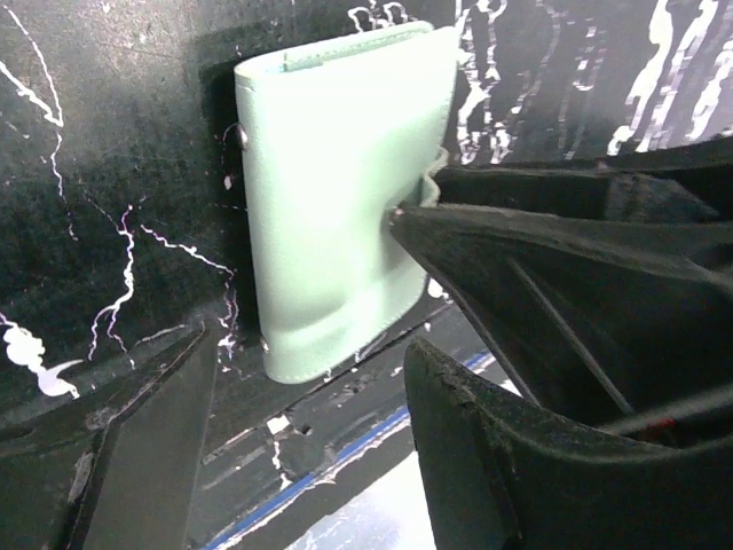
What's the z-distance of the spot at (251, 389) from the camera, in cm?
Roughly 19.3 centimeters.
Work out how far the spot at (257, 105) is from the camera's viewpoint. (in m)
The depth is 0.116 meters.
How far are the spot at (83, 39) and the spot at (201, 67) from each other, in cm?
It comes to 2.7 centimeters.
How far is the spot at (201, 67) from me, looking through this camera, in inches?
Roughly 4.6 inches from the viewpoint.
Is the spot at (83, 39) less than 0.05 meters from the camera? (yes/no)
no
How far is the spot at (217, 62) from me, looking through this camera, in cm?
Looks like 12.0 centimeters.
